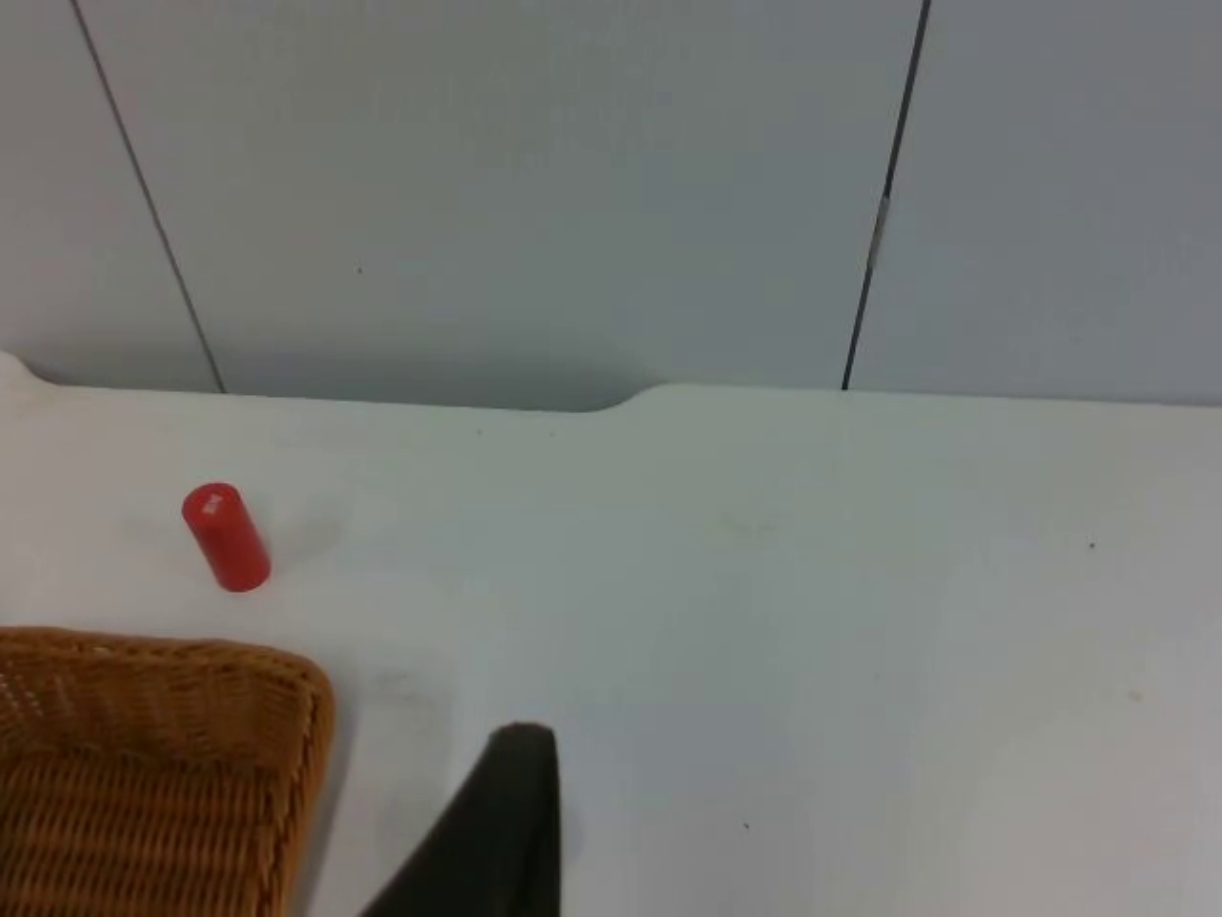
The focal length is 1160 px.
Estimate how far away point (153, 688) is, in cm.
53.4
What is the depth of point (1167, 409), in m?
0.70
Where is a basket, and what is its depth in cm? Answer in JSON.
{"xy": [163, 763], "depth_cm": 54.9}
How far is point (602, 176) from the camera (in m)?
0.60
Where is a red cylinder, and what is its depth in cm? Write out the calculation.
Location: (214, 511)
Edge pixels: (202, 549), (253, 524)
Span in pixels = sqrt((253 - 202)**2 + (549 - 524)**2) = 57 px
Physical span ~ 2.7 cm
Distance from the camera = focal length * physical span / span in pixels = 1160 * 2.7 / 57 = 54.9 cm
